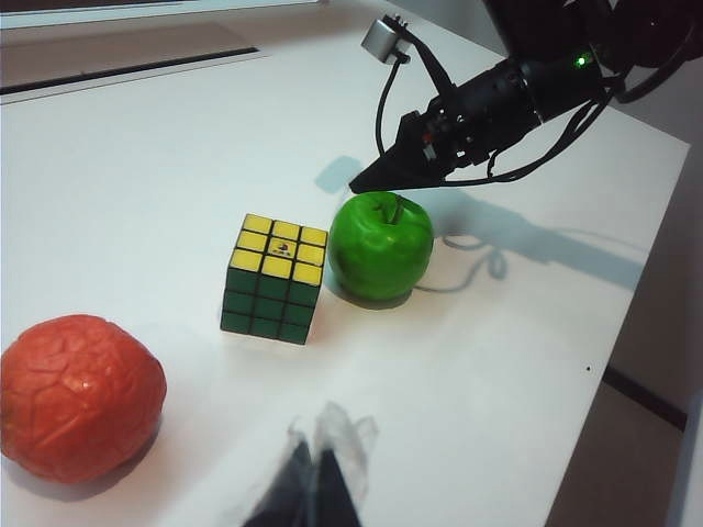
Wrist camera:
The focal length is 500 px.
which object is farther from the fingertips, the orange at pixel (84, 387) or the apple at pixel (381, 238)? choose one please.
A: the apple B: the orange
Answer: A
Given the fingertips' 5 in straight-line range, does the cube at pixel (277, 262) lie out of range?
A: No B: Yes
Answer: B
